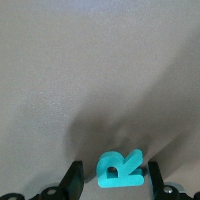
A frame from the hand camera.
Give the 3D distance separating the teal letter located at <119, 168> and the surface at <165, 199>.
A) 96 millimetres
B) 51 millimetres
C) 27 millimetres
B) 51 millimetres
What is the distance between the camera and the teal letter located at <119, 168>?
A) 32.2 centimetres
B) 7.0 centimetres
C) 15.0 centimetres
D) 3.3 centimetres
C) 15.0 centimetres
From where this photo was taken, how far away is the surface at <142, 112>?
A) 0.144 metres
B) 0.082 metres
A) 0.144 metres
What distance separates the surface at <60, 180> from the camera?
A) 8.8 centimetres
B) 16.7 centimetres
B) 16.7 centimetres
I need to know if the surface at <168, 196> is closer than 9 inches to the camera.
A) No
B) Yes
B) Yes
